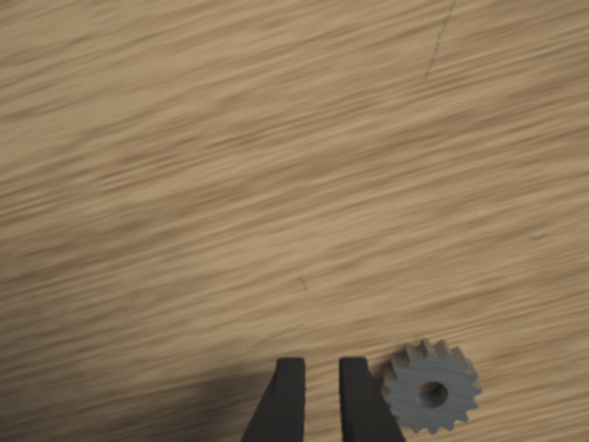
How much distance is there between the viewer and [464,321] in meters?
0.123

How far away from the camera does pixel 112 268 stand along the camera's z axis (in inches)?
4.93

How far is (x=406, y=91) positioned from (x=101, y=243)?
9.4cm

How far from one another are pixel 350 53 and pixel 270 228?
50 mm

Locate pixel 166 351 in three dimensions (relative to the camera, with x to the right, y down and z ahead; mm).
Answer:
(-39, 40, 133)

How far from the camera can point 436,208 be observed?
11.4 cm

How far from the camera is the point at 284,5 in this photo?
10.1 cm

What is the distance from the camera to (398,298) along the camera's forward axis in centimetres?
12.3

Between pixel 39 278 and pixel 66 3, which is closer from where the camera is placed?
pixel 66 3

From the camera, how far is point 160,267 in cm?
12.4

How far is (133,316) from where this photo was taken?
0.425 feet

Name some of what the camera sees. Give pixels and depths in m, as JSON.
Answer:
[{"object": "gear", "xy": [433, 400], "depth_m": 0.127}]

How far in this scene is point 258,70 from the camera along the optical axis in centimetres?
10.6

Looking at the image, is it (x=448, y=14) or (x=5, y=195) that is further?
(x=5, y=195)

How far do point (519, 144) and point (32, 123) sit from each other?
0.127 metres

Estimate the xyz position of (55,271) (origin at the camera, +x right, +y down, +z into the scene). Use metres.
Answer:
(-0.069, 0.015, 0.127)

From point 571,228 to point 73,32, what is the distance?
0.140 meters
